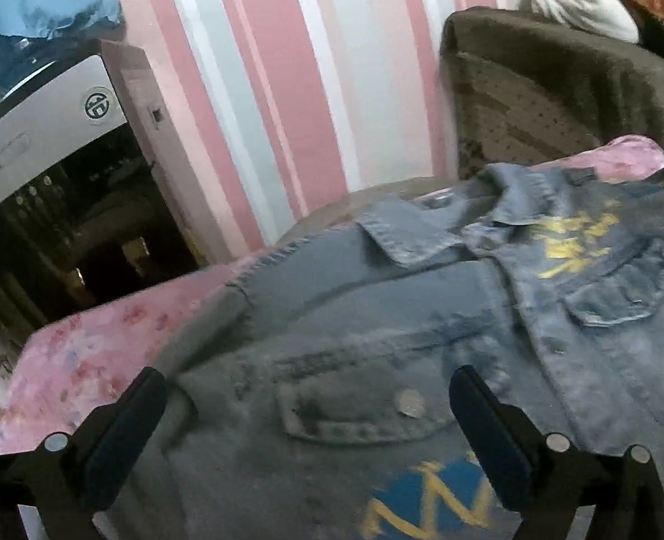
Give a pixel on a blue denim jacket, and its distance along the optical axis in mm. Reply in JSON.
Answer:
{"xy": [417, 341], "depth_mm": 204}

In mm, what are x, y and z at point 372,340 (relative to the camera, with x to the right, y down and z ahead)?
(25, 42, 204)

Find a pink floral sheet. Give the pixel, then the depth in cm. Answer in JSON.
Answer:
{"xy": [97, 341], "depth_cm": 29.9}

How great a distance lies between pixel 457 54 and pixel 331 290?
26.67 inches

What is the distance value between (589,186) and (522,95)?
0.424 meters

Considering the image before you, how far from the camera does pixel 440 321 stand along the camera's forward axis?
0.694 feet

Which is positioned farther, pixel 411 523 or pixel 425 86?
pixel 425 86

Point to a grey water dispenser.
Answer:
(41, 150)

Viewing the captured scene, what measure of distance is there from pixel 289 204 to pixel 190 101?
0.339 m

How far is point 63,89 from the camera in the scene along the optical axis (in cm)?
28.1

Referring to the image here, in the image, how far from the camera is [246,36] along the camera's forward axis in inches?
22.48

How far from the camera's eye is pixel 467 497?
0.444 feet

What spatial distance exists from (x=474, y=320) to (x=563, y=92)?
0.498 m

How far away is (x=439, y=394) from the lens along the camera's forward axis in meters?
0.179

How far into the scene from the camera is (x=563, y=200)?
9.78 inches

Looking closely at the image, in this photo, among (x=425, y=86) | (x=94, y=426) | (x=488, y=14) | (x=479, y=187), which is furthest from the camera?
(x=425, y=86)

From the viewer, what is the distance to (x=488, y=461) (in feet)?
0.252

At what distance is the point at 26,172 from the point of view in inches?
12.28

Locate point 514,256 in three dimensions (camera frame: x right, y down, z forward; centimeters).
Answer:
(12.4, -0.9, 21.2)

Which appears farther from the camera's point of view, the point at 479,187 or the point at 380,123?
the point at 380,123
